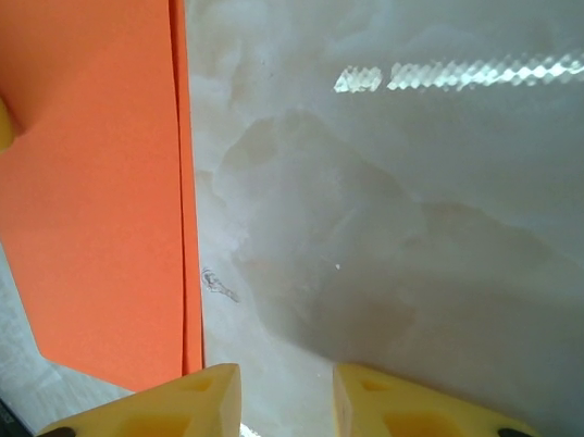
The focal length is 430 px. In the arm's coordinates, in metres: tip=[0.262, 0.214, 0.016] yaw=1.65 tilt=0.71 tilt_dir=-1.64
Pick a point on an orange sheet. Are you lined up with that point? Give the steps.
Orange sheet: at (75, 38)
Where the gripper would land if lowered straight down: (312, 363)
Error right in the image: about -0.073 m
Error up in the image: about 0.073 m
Image right, in the arm's axes = (cos(yaw), sin(yaw)) = (cos(1.65), sin(1.65)) = (-0.079, 0.997)
Image up, in the arm's axes = (-sin(yaw), cos(yaw)) = (-0.997, -0.079)
Move = error right * image right + error up * image up = -0.073 * (-0.079, 0.997) + 0.073 * (-0.997, -0.079) = (-0.067, -0.079) m
Goal = tip + move = (0.262, 0.214) + (-0.067, -0.079) = (0.195, 0.135) m
Distance to move = sqrt((-0.067)^2 + (-0.079)^2) = 0.104 m
Lined up (within 0.02 m)? 0.104 >= 0.02, so no
